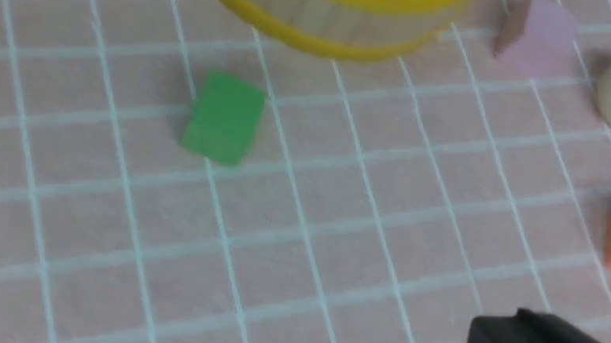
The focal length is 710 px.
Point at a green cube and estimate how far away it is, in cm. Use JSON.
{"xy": [224, 118], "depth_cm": 39.2}
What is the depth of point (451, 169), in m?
0.475
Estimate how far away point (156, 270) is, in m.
0.384
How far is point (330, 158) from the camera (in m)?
0.446
